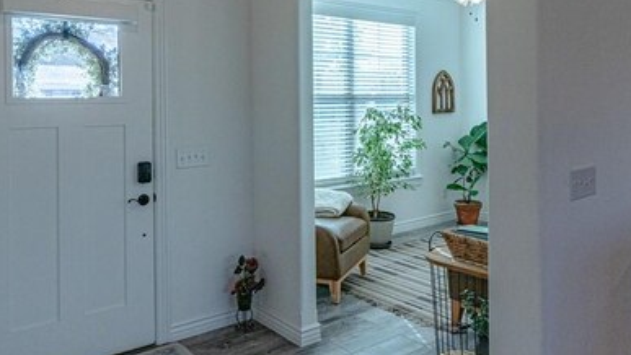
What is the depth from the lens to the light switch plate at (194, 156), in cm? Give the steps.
Edges: (176, 159), (208, 156)
Real span across the view ≈ 21.0 cm
Span in the image = sqrt((208 - 176)^2 + (159 - 156)^2) = 32 px
Focal length ≈ 540 px
Distance from the camera = focal length * real span / span in the image = 540 * 21.0 / 32 = 354.4 cm
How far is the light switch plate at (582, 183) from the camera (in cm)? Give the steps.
Edges: (582, 166), (582, 199)
Real span across the view ≈ 14.1 cm
Span in the image = 199 - 166 = 33 px
Distance from the camera = focal length * real span / span in the image = 540 * 14.1 / 33 = 230.7 cm
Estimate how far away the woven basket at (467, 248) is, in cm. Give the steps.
Edges: (442, 237), (488, 250)
Real span across the view ≈ 26.9 cm
Span in the image = sqrt((488 - 442)^2 + (250 - 237)^2) = 48 px
Distance from the camera = focal length * real span / span in the image = 540 * 26.9 / 48 = 302.6 cm
